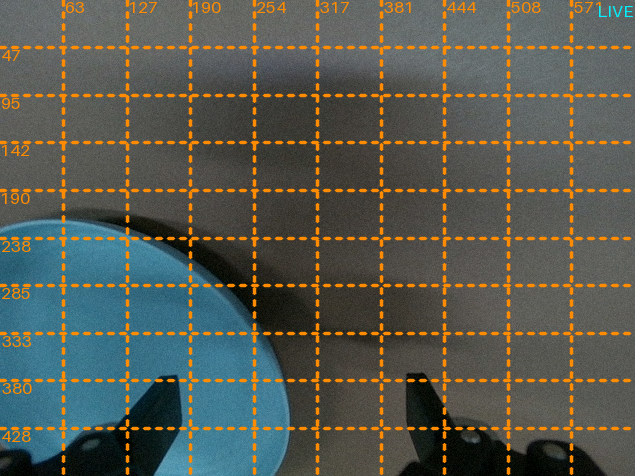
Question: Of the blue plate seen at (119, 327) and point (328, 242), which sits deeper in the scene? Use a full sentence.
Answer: Of the blue plate seen at (119, 327) and point (328, 242), the more distant from the viewpoint is the blue plate seen at (119, 327).

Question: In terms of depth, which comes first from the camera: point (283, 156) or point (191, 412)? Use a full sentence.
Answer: Looking at point (283, 156) and point (191, 412), the camera sits closer to point (283, 156).

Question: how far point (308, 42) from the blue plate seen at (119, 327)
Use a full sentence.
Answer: The straight-line distance between point (308, 42) and the blue plate seen at (119, 327) is 18.0 centimeters.

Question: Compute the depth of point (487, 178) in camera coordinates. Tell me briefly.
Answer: Point (487, 178) lies at roughly 15.3 centimeters from the camera.

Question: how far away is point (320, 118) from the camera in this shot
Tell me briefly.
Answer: The picture puts point (320, 118) at a depth of 15.6 centimeters.

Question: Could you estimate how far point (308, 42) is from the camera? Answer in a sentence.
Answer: The distance from the camera to point (308, 42) comes out to 14.5 centimeters.

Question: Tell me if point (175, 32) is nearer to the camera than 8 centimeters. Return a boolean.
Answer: False

